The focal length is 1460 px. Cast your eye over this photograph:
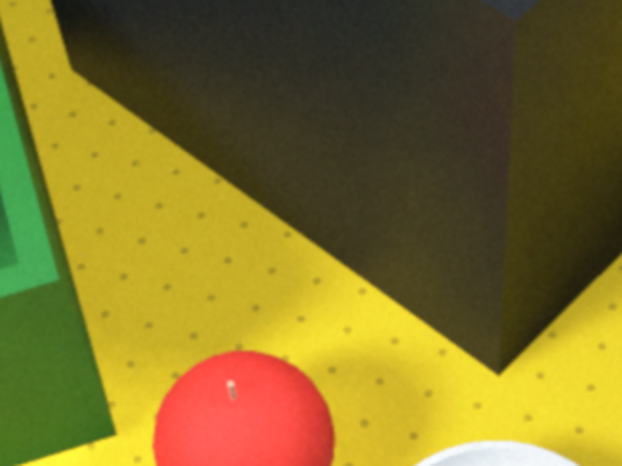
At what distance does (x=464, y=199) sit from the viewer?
1.907 ft

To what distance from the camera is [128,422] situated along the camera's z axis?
0.66 metres

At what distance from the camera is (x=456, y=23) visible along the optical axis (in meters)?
0.51

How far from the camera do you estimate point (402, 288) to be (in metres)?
0.67

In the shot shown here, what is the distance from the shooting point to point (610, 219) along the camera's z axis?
65.7 centimetres

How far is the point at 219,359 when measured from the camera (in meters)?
0.60

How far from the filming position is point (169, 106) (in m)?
0.73
